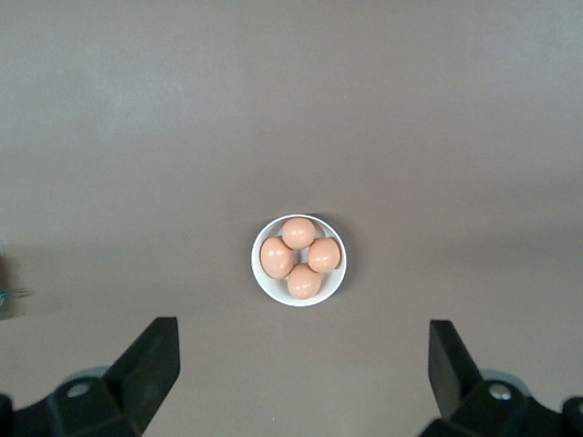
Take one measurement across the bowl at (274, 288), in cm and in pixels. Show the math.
True span ≈ 12.0 cm
Edge pixels: (251, 260), (345, 260)
Apparent span = 345 - 251 = 94 px
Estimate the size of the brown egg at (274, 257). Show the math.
True span ≈ 4.7 cm
Edge pixels: (262, 245), (289, 272)
Apparent span = √((289 - 262)² + (272 - 245)²) = 38 px
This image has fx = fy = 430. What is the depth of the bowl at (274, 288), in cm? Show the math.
Depth = focal length · true span / apparent span = 430 · 12.0 / 94 = 54.9 cm
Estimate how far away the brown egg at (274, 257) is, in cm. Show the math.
Depth = focal length · true span / apparent span = 430 · 4.7 / 38 = 53.2 cm
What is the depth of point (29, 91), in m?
0.559
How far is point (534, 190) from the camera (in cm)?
55.7
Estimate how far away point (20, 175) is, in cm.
57.6
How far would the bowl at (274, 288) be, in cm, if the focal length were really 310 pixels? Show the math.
Depth = focal length · true span / apparent span = 310 · 12.0 / 94 = 39.6 cm
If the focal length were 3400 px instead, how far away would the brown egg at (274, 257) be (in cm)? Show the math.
Depth = focal length · true span / apparent span = 3400 · 4.7 / 38 = 420.5 cm
